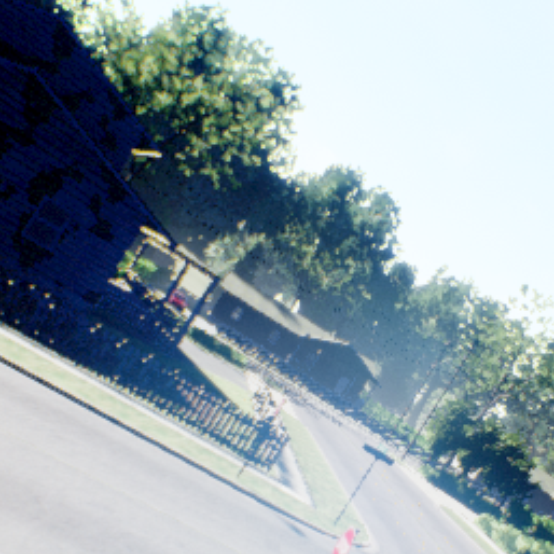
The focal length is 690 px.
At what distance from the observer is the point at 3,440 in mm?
11536

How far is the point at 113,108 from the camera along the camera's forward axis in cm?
3569

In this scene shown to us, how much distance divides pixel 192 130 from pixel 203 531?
186 feet

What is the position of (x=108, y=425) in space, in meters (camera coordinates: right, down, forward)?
(-3.68, 3.44, 15.91)

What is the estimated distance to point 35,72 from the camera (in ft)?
80.6

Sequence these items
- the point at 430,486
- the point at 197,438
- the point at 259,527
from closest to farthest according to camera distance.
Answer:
the point at 259,527 < the point at 197,438 < the point at 430,486

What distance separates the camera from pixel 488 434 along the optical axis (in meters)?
52.4

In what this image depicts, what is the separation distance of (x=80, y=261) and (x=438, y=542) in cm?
1694

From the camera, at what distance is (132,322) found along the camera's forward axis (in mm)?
37330

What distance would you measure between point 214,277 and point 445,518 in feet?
56.3

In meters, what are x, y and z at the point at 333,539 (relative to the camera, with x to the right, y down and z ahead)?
(1.40, 6.69, 16.62)

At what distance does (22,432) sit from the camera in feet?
40.8

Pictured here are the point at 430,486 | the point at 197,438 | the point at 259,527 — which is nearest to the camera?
the point at 259,527

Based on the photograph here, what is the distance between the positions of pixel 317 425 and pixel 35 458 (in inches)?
1269

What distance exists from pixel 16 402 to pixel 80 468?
8.31 ft

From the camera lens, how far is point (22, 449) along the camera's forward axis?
11.6 m

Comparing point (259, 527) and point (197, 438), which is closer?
point (259, 527)

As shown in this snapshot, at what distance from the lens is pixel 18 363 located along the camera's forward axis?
1648 cm

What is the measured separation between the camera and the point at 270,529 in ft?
48.2

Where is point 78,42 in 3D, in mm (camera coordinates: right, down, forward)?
(-8097, -9545, 34398)

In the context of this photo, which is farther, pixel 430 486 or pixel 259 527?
pixel 430 486

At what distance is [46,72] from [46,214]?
6003mm
